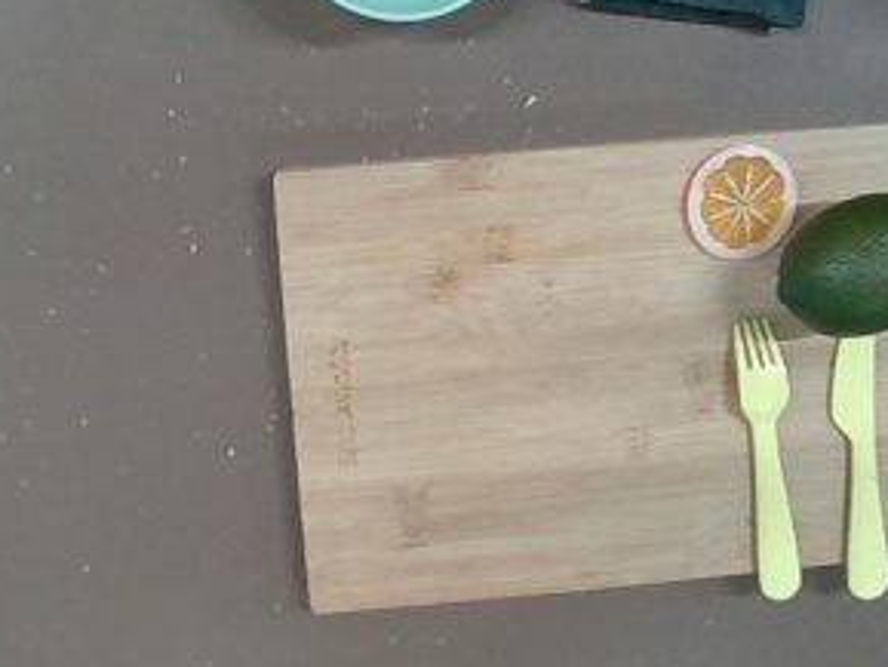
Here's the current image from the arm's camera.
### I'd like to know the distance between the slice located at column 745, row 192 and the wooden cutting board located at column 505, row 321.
approx 13.5 centimeters

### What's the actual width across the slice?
My estimate is 5.6 centimeters.

